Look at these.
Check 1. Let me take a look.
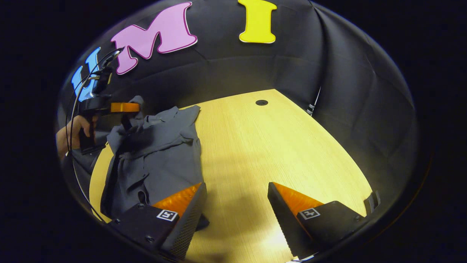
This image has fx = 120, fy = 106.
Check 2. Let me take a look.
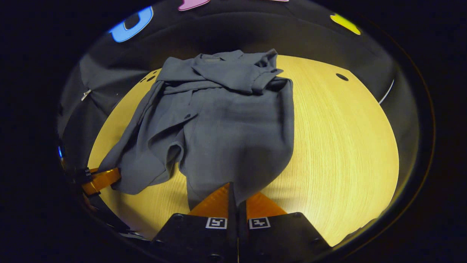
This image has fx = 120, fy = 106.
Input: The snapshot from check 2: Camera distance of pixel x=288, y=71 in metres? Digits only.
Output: 0.314
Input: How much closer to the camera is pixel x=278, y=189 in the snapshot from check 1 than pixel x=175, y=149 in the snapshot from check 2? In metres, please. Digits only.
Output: 0.045
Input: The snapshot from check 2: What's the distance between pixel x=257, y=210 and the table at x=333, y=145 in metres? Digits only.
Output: 0.182
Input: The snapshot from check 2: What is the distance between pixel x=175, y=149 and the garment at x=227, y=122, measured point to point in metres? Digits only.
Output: 0.096
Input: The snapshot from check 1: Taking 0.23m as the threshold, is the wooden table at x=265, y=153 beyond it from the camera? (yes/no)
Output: yes
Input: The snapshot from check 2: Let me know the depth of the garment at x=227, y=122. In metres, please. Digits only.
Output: 0.200
